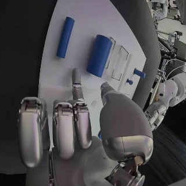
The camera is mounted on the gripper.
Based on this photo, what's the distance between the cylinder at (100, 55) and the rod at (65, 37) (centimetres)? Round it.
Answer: Looks like 6 cm.
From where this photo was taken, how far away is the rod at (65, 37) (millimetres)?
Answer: Roughly 98 mm from the viewpoint.
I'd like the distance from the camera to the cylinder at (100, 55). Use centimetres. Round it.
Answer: The depth is 13 cm.
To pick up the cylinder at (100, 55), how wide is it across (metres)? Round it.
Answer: Somewhere near 0.03 m.
